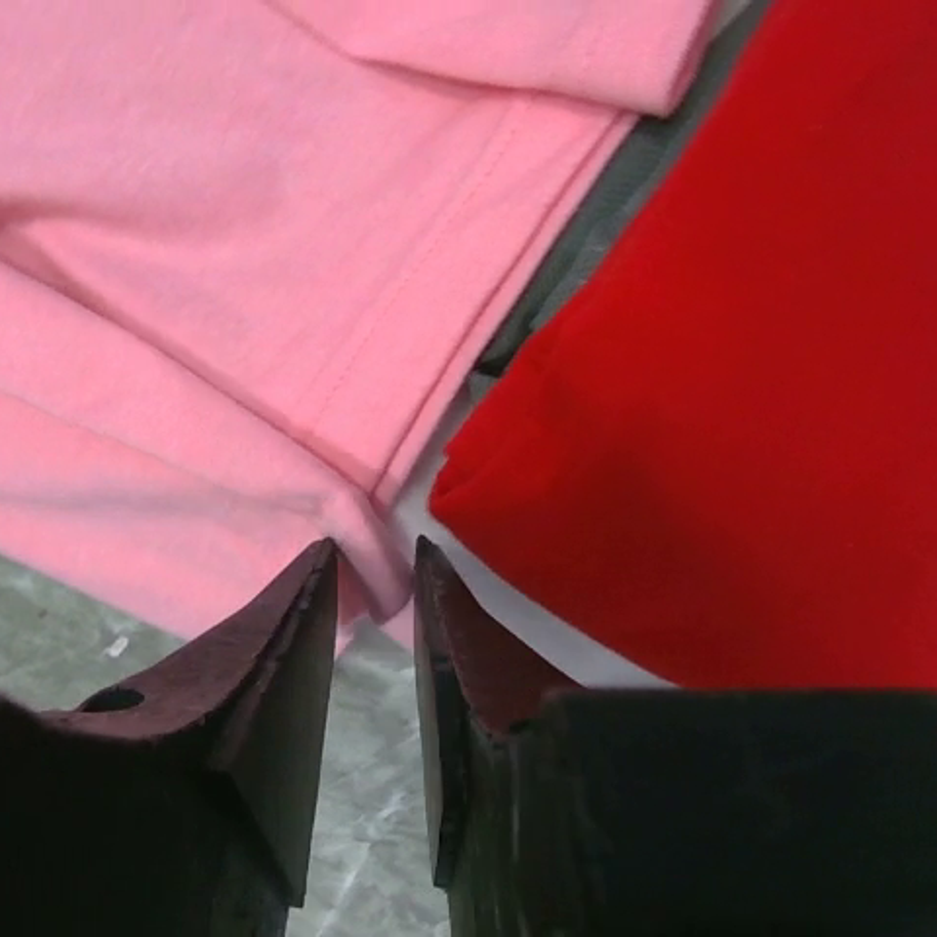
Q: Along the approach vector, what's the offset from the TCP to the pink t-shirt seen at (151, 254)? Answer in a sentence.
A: Only counting the approach direction, the pink t-shirt seen at (151, 254) is forward of the fingertip plane by 0.07 metres.
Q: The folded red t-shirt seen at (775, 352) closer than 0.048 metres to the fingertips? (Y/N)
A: N.
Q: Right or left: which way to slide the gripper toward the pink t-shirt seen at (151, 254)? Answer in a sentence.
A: Relative to the gripper, the pink t-shirt seen at (151, 254) is on the left.
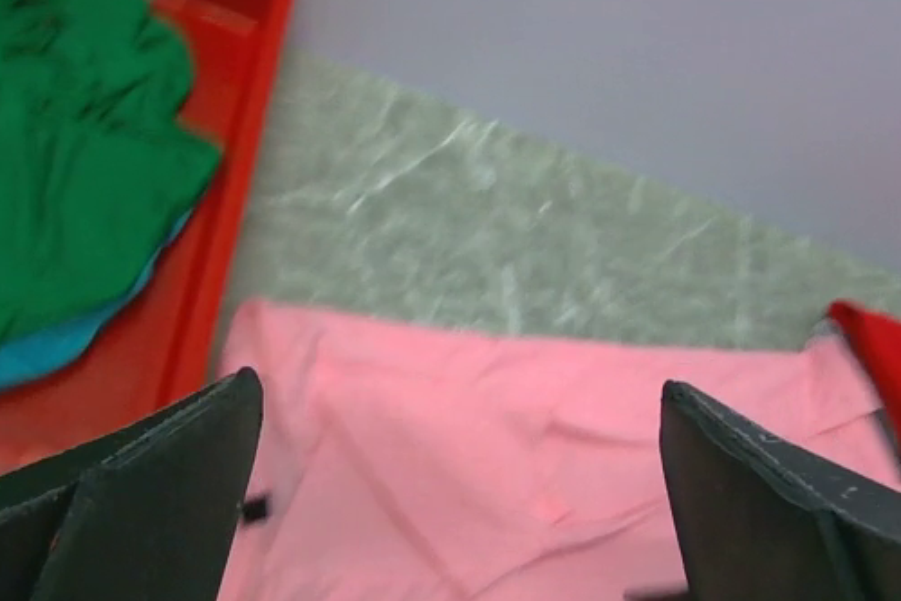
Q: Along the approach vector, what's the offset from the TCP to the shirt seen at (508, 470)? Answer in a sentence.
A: Only counting the approach direction, the shirt seen at (508, 470) is forward of the fingertip plane by 0.16 metres.
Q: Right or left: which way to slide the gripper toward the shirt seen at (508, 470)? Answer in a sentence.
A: Relative to the gripper, the shirt seen at (508, 470) is on the right.
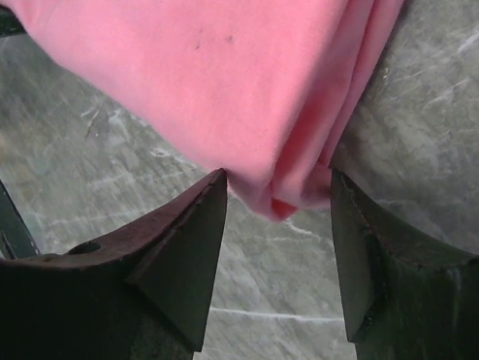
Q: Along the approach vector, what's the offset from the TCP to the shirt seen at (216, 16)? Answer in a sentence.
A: Only counting the approach direction, the shirt seen at (216, 16) is forward of the fingertip plane by 0.04 metres.
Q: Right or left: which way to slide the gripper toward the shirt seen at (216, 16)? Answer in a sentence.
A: Relative to the gripper, the shirt seen at (216, 16) is on the left.
